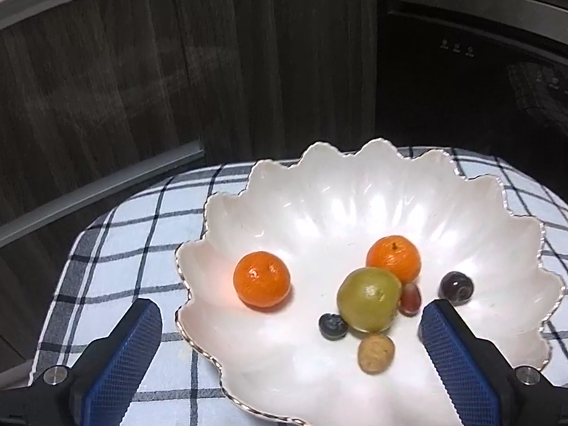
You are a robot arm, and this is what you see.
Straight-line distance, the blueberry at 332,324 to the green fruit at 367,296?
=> 0.04 m
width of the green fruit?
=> 0.04 m
